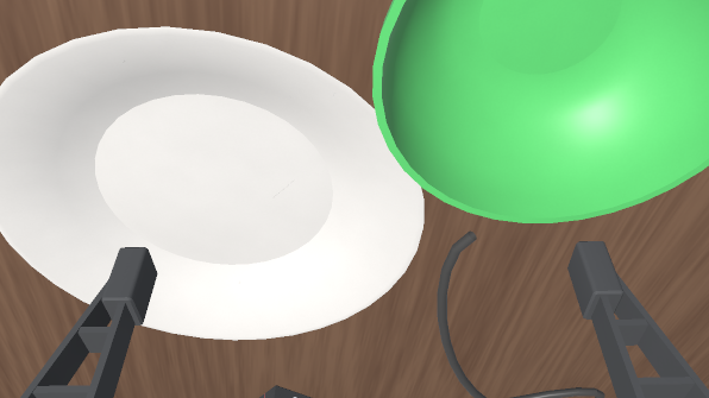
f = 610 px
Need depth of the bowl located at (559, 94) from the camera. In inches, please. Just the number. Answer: 9.9
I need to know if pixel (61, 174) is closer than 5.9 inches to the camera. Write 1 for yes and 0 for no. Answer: 0
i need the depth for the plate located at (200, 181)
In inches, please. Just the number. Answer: 11.4
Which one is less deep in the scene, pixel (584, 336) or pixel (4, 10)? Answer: pixel (4, 10)
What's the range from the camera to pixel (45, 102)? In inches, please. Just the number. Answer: 9.6
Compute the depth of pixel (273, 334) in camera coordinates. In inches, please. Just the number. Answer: 13.6
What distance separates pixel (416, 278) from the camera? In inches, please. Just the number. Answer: 13.7
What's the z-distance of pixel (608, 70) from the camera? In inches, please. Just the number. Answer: 9.6
